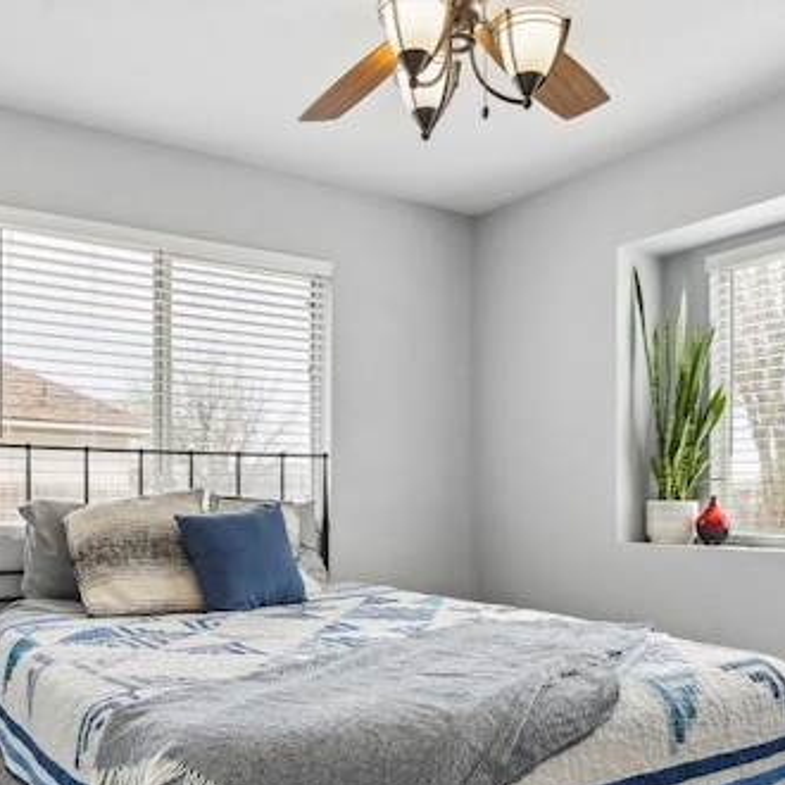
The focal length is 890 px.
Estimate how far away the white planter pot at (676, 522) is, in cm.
380.9
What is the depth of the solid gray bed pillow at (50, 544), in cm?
321.1
